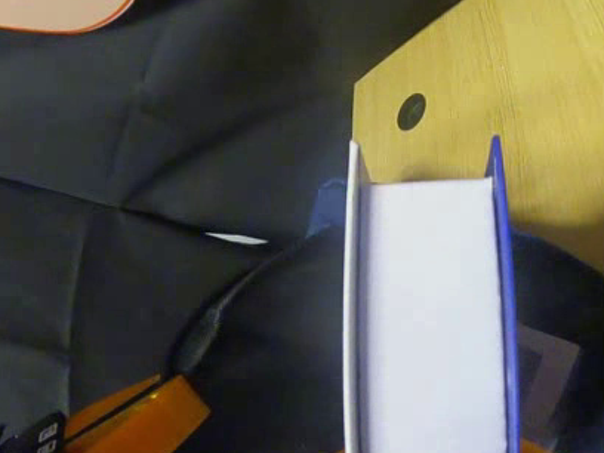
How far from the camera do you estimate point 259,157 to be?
825mm

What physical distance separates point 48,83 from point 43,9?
0.543ft

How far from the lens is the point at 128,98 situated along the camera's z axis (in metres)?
0.681

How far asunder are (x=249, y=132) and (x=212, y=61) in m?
0.180

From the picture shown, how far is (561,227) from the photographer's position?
1.183 ft

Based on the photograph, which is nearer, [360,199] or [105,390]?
[360,199]

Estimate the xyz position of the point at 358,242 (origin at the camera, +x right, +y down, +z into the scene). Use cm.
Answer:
(1.4, 0.4, 11.6)

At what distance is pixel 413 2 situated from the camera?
53.6 centimetres

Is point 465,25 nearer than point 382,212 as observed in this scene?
No

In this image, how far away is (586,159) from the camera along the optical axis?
0.349 m

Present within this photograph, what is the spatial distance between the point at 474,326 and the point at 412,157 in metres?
0.506

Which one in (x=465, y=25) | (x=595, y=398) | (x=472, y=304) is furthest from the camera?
(x=465, y=25)

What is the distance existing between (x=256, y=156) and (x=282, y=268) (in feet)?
2.048

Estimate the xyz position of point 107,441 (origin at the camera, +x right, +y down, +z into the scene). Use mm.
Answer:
(-85, 95, 165)

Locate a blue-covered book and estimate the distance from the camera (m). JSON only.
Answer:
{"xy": [428, 403], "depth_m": 0.097}

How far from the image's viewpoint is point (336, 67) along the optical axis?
0.702 metres

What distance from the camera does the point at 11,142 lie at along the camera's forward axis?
0.680 metres

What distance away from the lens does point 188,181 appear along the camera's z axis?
0.820 metres
